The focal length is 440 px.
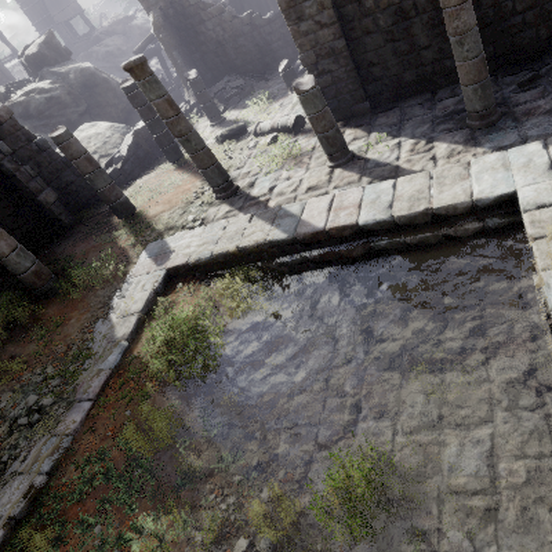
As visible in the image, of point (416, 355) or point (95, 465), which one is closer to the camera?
point (416, 355)

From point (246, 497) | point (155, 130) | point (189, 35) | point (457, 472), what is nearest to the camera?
point (457, 472)

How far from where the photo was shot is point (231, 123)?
1830 centimetres

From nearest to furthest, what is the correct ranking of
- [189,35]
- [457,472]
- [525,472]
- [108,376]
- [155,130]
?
[525,472] → [457,472] → [108,376] → [155,130] → [189,35]

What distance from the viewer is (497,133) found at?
8.50 m

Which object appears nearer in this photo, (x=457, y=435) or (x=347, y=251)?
(x=457, y=435)

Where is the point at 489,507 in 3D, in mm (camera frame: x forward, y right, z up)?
(4302, 2152, -2318)

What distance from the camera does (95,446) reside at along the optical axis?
767cm

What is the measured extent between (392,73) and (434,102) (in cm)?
153

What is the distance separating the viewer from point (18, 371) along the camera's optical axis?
31.9 feet

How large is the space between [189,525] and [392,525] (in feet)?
8.64

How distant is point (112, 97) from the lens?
25992mm

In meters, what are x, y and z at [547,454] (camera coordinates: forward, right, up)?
(4.34, 2.81, -1.85)

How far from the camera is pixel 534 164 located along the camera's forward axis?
6.71m

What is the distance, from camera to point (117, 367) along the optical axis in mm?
8872

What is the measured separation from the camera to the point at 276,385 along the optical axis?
6.99 metres

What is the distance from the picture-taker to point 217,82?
23.3m

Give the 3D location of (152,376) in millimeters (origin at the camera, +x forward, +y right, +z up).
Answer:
(8273, -2140, -1765)

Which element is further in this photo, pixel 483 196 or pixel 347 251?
pixel 347 251

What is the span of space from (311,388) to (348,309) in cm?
151

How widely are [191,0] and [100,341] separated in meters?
18.2

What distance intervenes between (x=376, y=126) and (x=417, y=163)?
2.86 meters

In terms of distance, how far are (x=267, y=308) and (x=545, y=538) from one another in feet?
18.3
